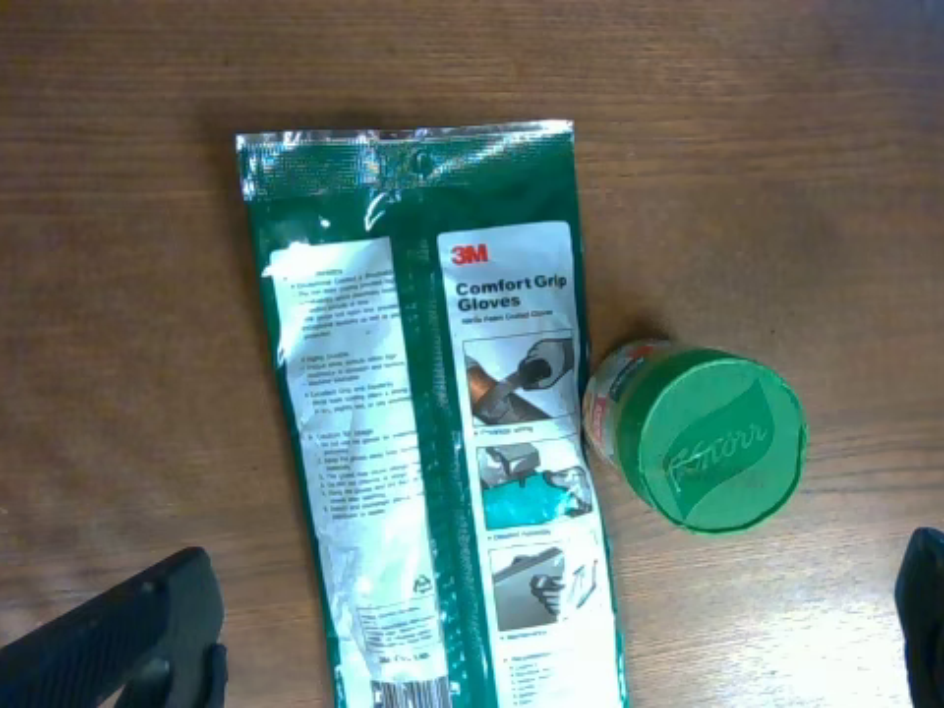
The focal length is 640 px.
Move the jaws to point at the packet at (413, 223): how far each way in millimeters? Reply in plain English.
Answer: 55 mm to the left and 3 mm up, then it's aligned.
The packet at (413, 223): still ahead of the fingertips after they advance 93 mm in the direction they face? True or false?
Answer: True
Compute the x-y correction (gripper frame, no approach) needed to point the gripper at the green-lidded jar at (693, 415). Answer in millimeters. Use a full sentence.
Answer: It's 53 mm to the right and 46 mm down in the gripper's frame.
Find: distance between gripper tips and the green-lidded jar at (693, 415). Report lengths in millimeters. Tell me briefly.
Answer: Roughly 141 mm.
